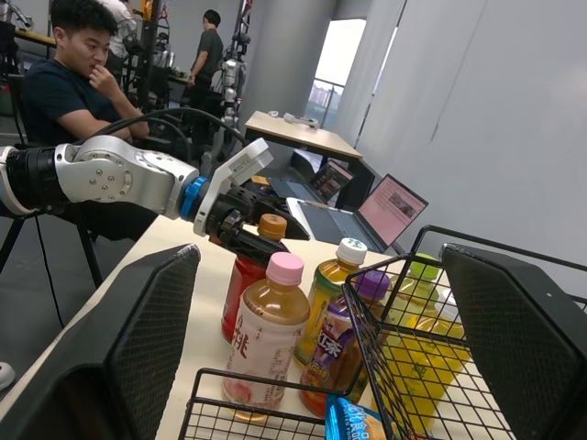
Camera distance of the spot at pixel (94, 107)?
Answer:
About 105.5 cm.
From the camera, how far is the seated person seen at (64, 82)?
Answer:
About 97.7 cm.
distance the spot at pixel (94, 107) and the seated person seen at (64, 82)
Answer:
About 9.8 cm.
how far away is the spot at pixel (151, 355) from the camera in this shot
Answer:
About 7.0 cm.
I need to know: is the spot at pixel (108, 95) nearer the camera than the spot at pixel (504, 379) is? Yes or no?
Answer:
No.
